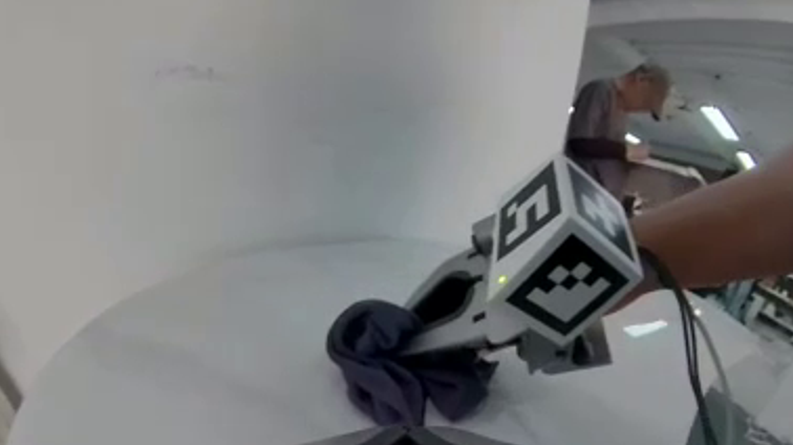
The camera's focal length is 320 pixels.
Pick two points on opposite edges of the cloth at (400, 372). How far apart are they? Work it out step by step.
True size ≈ 13.5 cm
Edge pixels: (330, 328), (467, 413)
Apparent size = sqrt((467 - 330)^2 + (413 - 328)^2) = 161 px
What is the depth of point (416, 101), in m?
0.539
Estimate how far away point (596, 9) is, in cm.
201.3
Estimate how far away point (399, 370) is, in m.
0.246
